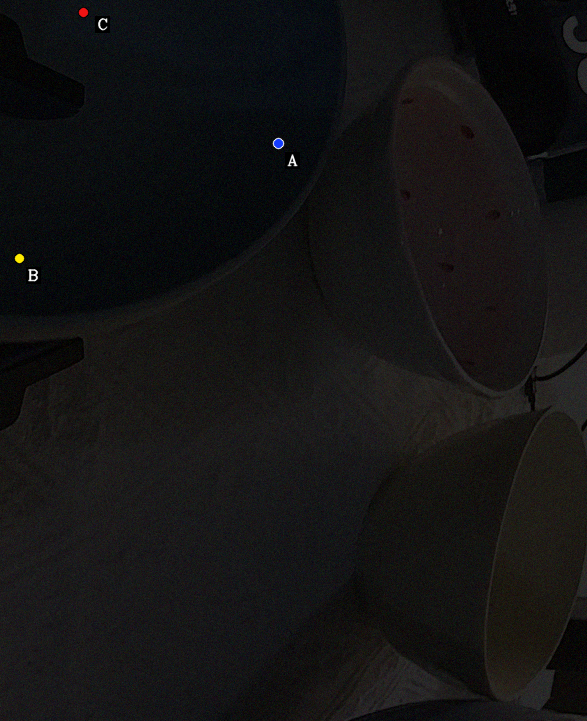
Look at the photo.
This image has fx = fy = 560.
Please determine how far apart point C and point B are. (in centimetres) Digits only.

8.2

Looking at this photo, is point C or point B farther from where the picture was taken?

point C

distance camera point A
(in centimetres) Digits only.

13.7

